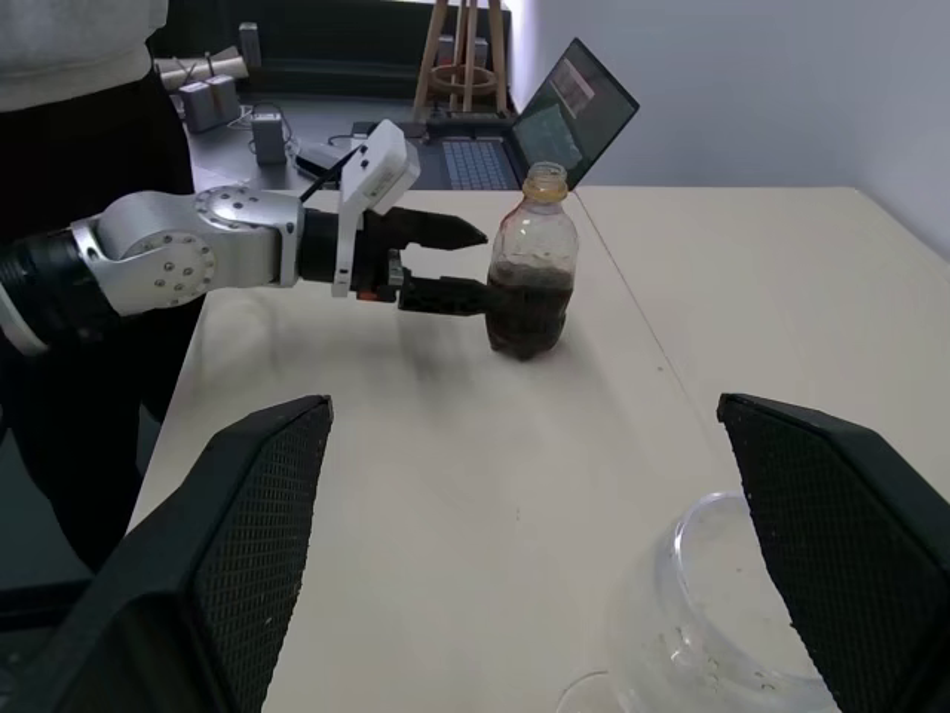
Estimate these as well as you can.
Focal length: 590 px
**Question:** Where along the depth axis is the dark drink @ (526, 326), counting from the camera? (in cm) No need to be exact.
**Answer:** 45 cm

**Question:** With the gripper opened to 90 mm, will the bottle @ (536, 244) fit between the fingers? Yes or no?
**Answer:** Yes

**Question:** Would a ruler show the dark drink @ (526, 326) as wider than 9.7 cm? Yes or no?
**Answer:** No

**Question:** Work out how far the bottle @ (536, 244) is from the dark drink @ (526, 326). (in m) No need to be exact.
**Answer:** 0.07 m

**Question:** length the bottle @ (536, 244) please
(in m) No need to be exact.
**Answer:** 0.15 m

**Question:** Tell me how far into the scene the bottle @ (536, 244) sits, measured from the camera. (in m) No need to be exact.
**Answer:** 0.41 m

